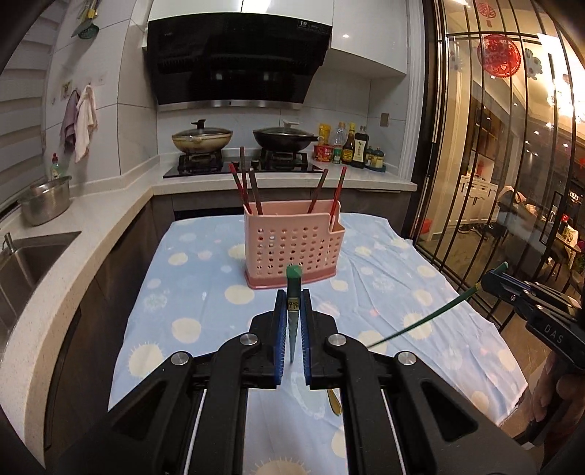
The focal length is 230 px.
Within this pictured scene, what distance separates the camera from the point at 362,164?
129.1 centimetres

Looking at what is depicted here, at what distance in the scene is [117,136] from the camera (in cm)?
61.3

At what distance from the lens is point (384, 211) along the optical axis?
115.5cm

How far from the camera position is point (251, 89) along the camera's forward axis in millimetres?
1081

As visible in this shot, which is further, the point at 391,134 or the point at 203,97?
the point at 391,134

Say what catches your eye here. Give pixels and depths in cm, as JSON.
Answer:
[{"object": "spoon", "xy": [335, 400], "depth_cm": 22.6}, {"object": "pink basket", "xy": [293, 249], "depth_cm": 38.7}]

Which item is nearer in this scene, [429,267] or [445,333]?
[445,333]

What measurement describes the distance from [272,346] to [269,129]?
117.2 centimetres

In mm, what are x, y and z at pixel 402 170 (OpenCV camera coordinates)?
(656, -399, 1193)

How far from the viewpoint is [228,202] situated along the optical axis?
2.933 ft

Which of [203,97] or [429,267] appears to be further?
[203,97]

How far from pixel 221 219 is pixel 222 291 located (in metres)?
0.298

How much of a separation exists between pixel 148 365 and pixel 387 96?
1692 mm

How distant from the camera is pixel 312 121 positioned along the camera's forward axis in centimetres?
137.0

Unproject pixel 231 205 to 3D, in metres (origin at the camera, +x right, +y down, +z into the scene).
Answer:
(-0.254, -0.132, 0.903)

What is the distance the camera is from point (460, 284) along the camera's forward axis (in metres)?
0.930

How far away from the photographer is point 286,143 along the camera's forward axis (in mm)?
1051

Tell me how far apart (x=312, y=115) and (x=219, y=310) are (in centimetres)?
139.4
